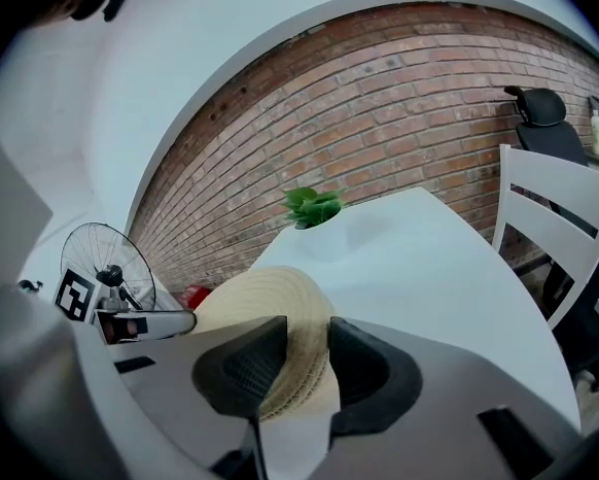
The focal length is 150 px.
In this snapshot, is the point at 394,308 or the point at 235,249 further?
the point at 235,249

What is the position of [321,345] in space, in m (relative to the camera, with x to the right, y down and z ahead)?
(0.015, 0.076, 0.098)

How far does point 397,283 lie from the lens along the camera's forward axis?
210mm

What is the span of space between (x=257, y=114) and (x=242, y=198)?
0.384m

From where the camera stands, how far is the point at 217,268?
110.9cm

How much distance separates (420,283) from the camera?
7.37 inches

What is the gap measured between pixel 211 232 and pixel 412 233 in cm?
103.3

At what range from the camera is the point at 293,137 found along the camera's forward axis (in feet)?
1.774

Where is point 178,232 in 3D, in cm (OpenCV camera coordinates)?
(-94.7, -6.5, 105.9)

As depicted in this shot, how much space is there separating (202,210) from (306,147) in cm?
71.5

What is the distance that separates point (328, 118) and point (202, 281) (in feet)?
5.096

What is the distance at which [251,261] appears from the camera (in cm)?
94.9

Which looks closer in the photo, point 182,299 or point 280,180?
point 280,180

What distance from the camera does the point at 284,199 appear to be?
681 millimetres

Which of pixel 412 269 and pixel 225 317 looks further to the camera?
pixel 412 269

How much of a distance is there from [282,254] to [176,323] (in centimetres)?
36.2

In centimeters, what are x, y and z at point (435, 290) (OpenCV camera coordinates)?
(18.5, 6.9, 16.3)

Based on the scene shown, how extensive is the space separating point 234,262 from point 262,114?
0.859 meters

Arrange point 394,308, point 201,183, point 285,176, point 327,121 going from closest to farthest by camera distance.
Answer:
1. point 394,308
2. point 327,121
3. point 285,176
4. point 201,183

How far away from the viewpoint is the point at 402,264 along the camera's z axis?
23.5 cm

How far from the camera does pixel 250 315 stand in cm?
13.3

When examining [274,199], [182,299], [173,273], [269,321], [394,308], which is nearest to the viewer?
[269,321]

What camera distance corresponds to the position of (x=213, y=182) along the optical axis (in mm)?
746
